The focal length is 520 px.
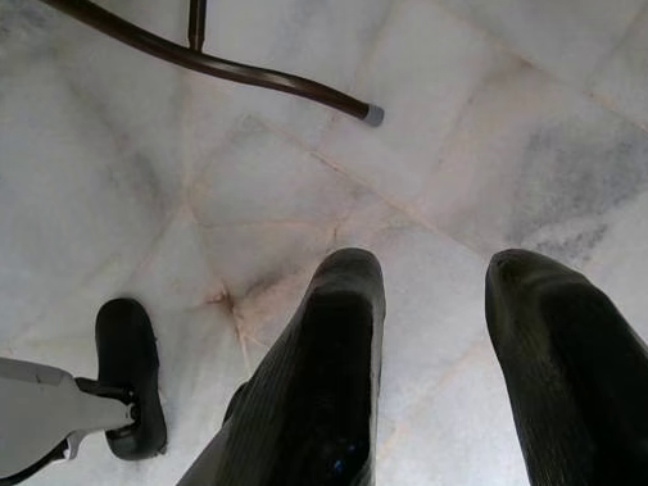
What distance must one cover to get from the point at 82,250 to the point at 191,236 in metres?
0.152

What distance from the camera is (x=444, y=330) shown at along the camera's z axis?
2.101 ft

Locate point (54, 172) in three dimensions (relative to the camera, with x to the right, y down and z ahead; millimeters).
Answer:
(-371, -98, 738)

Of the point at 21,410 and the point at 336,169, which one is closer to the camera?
the point at 21,410

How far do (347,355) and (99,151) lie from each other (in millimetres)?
750

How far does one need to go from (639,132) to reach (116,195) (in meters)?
0.696

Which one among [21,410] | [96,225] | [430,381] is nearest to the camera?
[21,410]

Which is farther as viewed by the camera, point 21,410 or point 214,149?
point 214,149

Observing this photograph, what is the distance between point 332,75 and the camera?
0.698 metres

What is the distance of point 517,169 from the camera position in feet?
2.132

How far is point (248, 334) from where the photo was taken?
2.202ft

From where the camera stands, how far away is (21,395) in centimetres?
40.8

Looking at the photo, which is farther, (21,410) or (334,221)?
(334,221)

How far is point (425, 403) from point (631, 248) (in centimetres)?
32.2

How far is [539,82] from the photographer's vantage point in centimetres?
65.9

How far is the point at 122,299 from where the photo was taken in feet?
2.272

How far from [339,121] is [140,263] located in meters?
0.324

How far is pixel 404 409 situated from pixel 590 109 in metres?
0.453

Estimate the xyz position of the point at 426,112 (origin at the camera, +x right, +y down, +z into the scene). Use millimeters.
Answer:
(137, -173, 674)

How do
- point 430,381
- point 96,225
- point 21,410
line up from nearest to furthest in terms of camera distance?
point 21,410
point 430,381
point 96,225

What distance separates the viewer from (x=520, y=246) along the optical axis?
2.095 feet

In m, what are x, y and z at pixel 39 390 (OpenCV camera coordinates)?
(-0.227, 0.118, 0.433)

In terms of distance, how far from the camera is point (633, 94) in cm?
64.2
